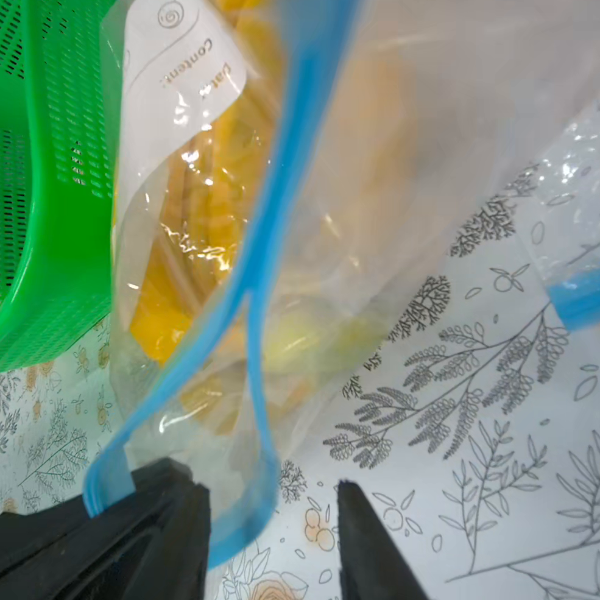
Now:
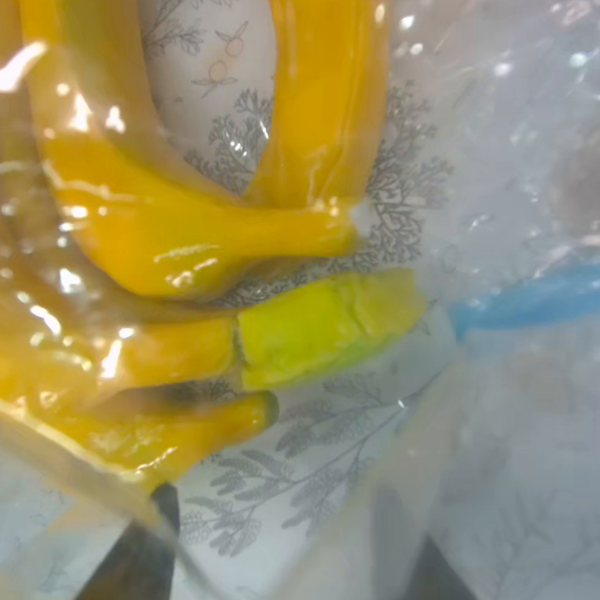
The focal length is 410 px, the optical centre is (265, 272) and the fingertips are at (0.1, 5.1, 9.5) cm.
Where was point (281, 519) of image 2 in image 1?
[407, 439]
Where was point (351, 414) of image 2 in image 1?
[461, 356]
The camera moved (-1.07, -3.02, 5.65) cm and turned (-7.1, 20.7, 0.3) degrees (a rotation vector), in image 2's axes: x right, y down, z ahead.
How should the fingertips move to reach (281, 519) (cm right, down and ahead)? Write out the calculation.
Match in image 1: (407, 439)
Lens distortion: small
Corrected for the turn = (407, 439) rotated by (7.1, -20.7, -0.3) degrees = (252, 374)
Parallax in y = 374 - 519 = -145 px
Pixels from centre = 374 - 272 = 102 px
Depth = (focal length * move down - pixels from centre * move ahead) / parallax = (410 * (-3.02) - 102 * 5.65) / (-145) = (-1238.2 - 576.3) / (-145) = -1814.5 / (-145) = 12.5 cm
Right of the camera: about 0.5 cm
Down from the camera: about 7.0 cm
Offset = (right, down, depth) - fingertips = (0.5, 7.0, 12.5) - (0.1, 5.1, 9.5) = (0.4, 1.9, 3.0) cm
Is that point where the fingertips would close? no
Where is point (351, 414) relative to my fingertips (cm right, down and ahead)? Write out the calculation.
Match in image 1: (461, 356)
Lens distortion: small
Corrected for the turn = (461, 356) rotated by (7.1, -20.7, -0.3) degrees = (298, 298)
Parallax in y = 298 - 414 = -116 px
Pixels from centre = 298 - 272 = 26 px
Depth = (focal length * move down - pixels from centre * move ahead) / parallax = (410 * (-3.02) - 26 * 5.65) / (-116) = (-1238.2 - 146.9) / (-116) = -1385.1 / (-116) = 11.9 cm
Right of the camera: about 2.5 cm
Down from the camera: about 3.9 cm
Offset = (right, down, depth) - fingertips = (2.5, 3.9, 11.9) - (0.1, 5.1, 9.5) = (2.4, -1.2, 2.4) cm
Is that point where the fingertips would close? no
